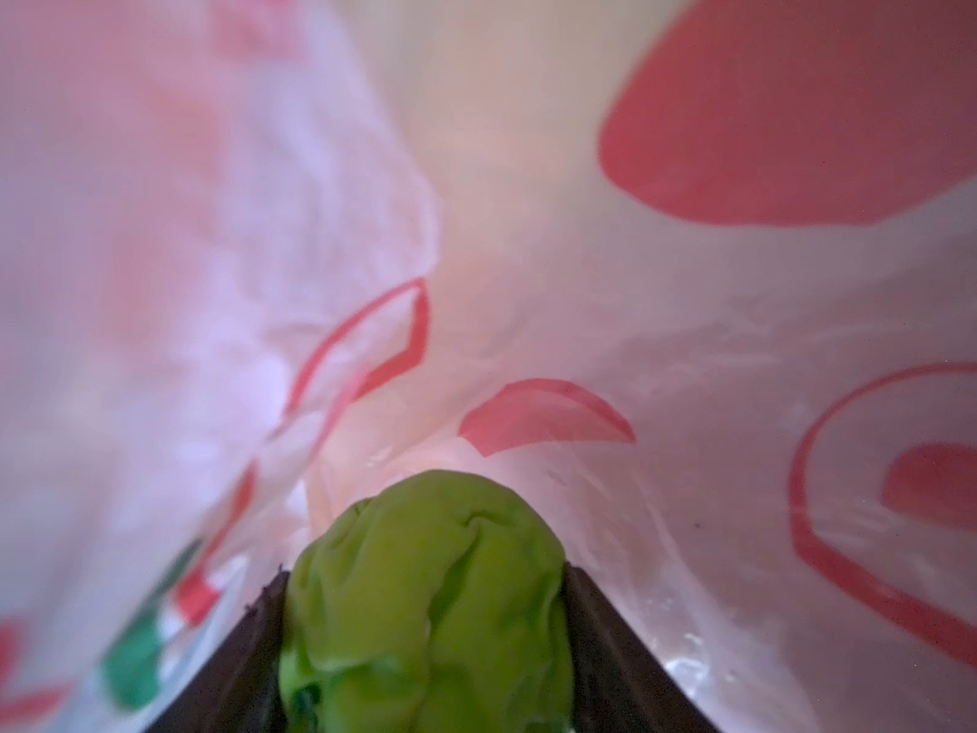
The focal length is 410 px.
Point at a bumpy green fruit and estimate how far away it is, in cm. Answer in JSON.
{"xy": [426, 617], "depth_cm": 6.9}
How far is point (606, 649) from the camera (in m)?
0.072
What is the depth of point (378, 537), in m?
0.075
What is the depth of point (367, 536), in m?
0.077
